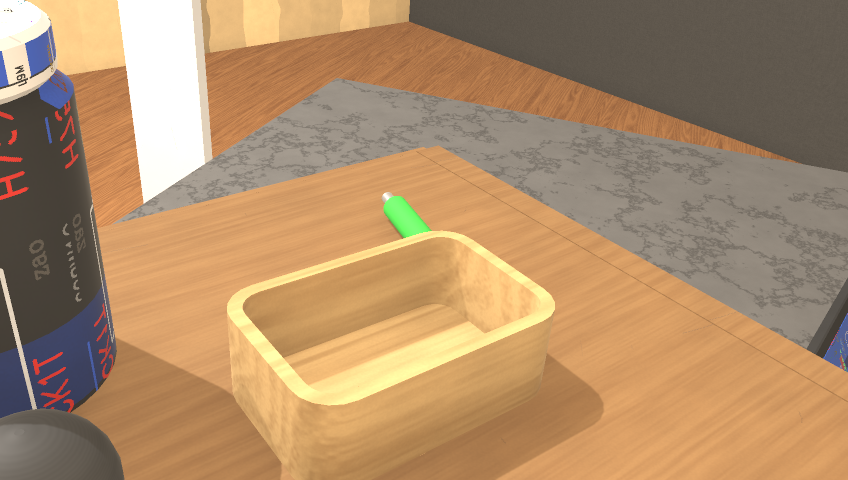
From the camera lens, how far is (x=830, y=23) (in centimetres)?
261.0

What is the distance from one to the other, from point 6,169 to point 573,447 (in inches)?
6.91

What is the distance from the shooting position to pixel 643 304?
12.17 inches

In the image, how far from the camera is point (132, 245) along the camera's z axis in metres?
0.321

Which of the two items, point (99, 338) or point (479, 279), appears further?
point (479, 279)

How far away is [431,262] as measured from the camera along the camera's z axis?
11.17 inches

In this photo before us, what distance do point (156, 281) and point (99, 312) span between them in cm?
6.8

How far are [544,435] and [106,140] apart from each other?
261.5 centimetres

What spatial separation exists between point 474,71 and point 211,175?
2.608m

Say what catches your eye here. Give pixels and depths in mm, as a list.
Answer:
- tray (381, 335): 275 mm

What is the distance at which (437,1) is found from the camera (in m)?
3.986

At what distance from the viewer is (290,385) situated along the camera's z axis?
20.5 centimetres

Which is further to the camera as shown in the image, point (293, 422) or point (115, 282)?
point (115, 282)

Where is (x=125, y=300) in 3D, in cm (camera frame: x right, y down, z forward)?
(-11.2, 2.3, 28.8)

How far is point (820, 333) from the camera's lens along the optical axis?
51.2cm

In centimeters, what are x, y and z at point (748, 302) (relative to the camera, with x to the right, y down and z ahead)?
(36.2, 7.0, 85.9)

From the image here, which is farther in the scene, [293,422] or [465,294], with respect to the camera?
[465,294]

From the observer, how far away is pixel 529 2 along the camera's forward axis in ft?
11.617
